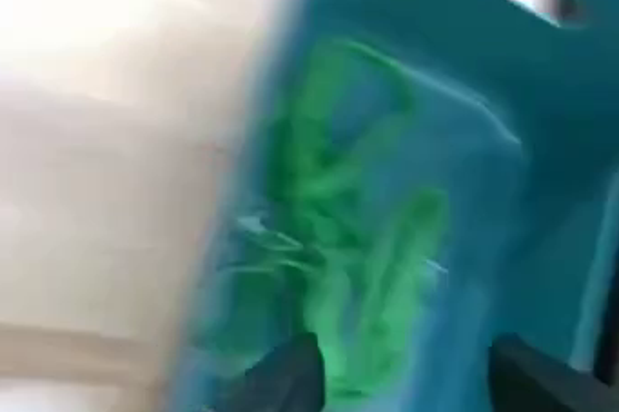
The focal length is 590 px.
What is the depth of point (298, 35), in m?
0.207
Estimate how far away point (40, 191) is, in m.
0.184
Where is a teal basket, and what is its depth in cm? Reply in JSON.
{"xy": [463, 124], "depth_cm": 24.4}
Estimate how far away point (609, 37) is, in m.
0.195
